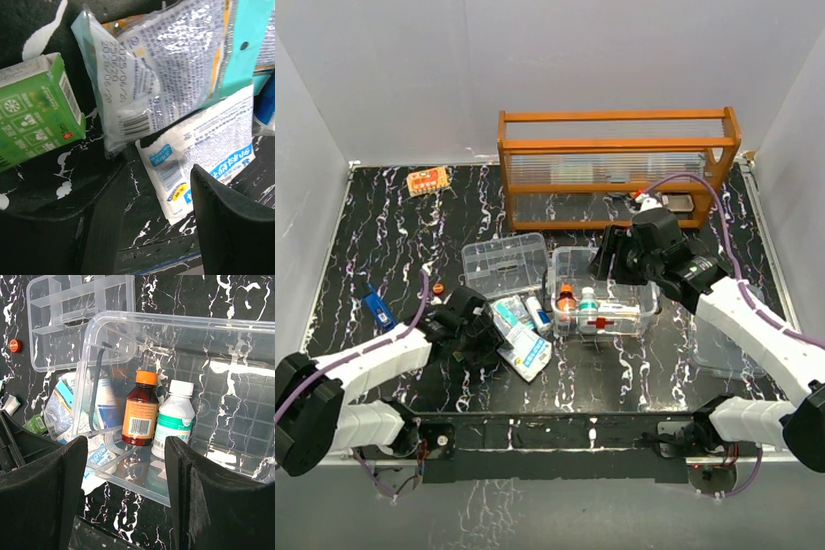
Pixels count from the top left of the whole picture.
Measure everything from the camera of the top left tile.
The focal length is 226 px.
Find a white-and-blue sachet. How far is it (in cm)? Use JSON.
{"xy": [211, 148], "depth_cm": 16.2}
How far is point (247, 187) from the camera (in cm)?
29.2
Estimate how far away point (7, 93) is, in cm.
7.3
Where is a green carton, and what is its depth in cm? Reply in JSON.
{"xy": [21, 123], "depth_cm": 7.8}
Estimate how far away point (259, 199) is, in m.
0.354
